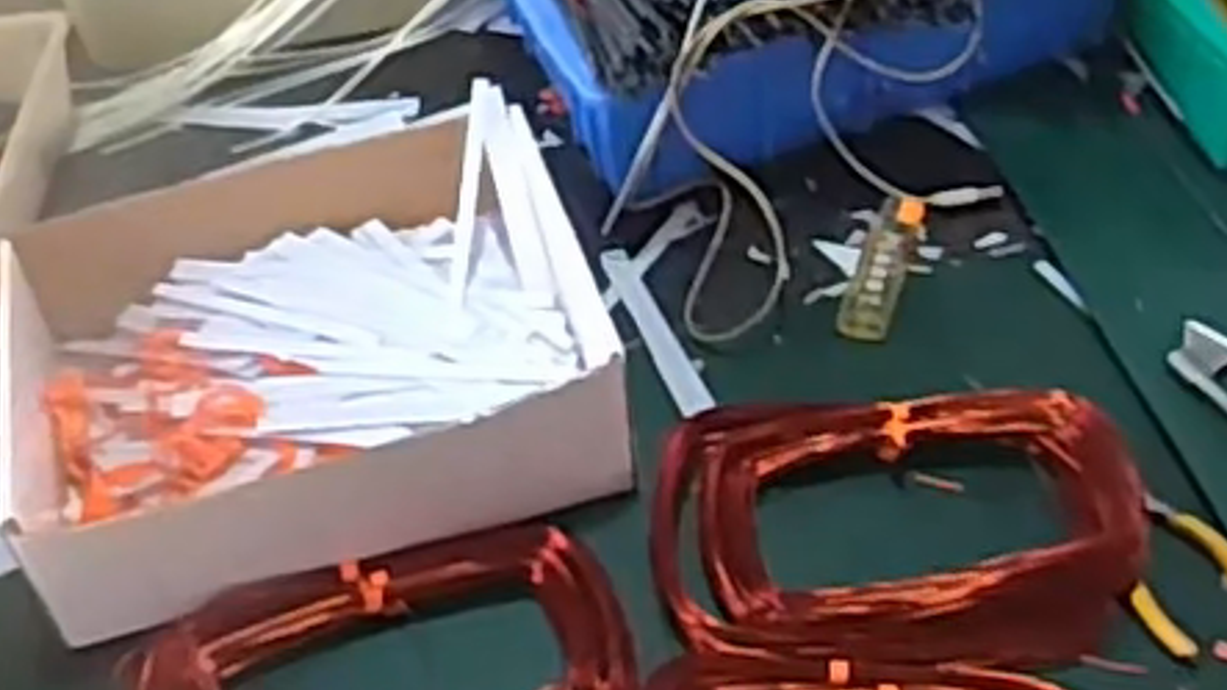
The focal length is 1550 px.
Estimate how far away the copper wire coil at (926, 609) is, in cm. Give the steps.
Edges: (649, 532), (1148, 532)
True span ≈ 19.4 cm
Apparent span = 1148 - 649 = 499 px
Depth = focal length * true span / apparent span = 1550 * 19.4 / 499 = 60.3 cm
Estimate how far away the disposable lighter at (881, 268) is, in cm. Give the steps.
Edges: (908, 194), (856, 341)
True span ≈ 7.1 cm
Apparent span = sqrt((908 - 856)^2 + (341 - 194)^2) = 156 px
Depth = focal length * true span / apparent span = 1550 * 7.1 / 156 = 70.5 cm
